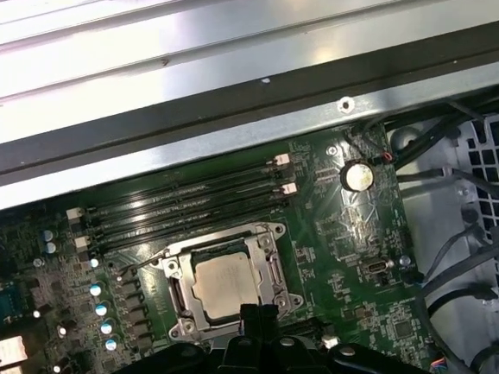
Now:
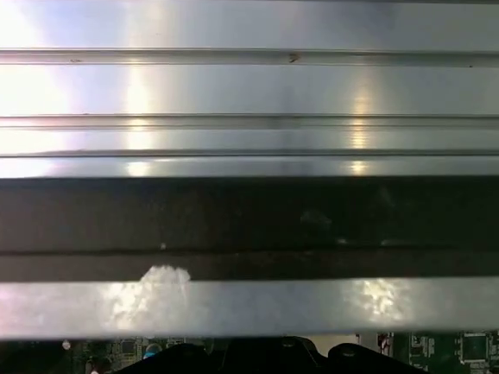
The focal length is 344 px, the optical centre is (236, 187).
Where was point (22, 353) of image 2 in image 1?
[7, 327]
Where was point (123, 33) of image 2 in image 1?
[29, 76]
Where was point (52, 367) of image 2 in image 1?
[30, 329]
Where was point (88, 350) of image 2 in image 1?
[57, 316]
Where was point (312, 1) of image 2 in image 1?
[167, 15]
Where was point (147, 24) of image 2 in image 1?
[46, 65]
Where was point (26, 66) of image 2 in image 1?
out of view
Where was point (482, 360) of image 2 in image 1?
[354, 256]
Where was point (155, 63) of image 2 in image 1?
[60, 93]
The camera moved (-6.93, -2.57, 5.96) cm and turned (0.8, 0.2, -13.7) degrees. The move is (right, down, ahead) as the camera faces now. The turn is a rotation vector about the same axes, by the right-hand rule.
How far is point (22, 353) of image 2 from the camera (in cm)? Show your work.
Same point in image 1: (7, 327)
Lens distortion: small
Corrected for the turn = (7, 327) rotated by (-0.8, -0.2, 13.7) degrees = (-23, 274)
Parallax in y = 274 - 353 = -79 px
Pixels from centre = 274 - 187 = 87 px
Depth = (focal length × move down - pixels from centre × move ahead) / parallax = (344 × (-2.57) - 87 × 5.96) / (-79) = (-884.08 - 518.52) / (-79) = -1402.6 / (-79) = 17.8 cm
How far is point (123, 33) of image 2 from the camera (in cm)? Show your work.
Same point in image 1: (29, 76)
Lens distortion: small
Corrected for the turn = (29, 76) rotated by (-0.8, -0.2, 13.7) degrees = (60, 35)
Parallax in x = 60 - 123 = -63 px
Pixels from centre = 60 - 236 = -176 px
Depth = (focal length × move right - pixels from centre × move ahead) / parallax = (344 × (-6.93) - (-176) × 5.96) / (-63) = (-2383.92 - (-1048.96)) / (-63) = -1334.96 / (-63) = 21.2 cm
